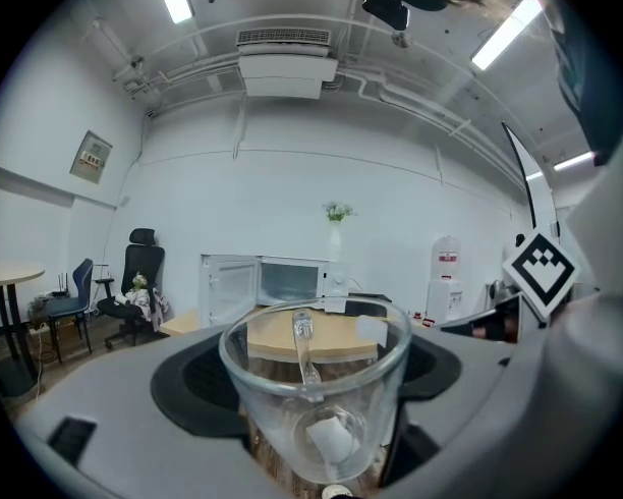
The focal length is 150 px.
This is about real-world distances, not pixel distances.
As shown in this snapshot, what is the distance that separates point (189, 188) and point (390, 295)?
8.322 feet

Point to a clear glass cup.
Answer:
[317, 380]

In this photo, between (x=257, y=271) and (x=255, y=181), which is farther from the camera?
(x=255, y=181)

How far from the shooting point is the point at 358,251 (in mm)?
1505

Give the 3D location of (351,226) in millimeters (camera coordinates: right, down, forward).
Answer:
(407, -233, 1513)

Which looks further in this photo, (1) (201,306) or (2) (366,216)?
(2) (366,216)

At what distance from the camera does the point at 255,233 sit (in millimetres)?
1440

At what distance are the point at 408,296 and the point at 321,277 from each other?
1.396 m

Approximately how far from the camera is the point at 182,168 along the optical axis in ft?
4.670

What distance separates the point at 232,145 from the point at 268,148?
1.461 ft

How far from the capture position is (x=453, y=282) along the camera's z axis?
1256mm

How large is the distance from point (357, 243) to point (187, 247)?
179.4cm

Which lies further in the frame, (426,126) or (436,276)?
(426,126)

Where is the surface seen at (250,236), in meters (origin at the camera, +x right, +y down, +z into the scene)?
(-0.591, -0.124, 1.436)

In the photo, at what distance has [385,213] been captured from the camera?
5.082 ft

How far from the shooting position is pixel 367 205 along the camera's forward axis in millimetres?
1539

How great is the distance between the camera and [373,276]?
1.503 m

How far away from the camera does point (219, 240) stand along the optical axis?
1.413 metres
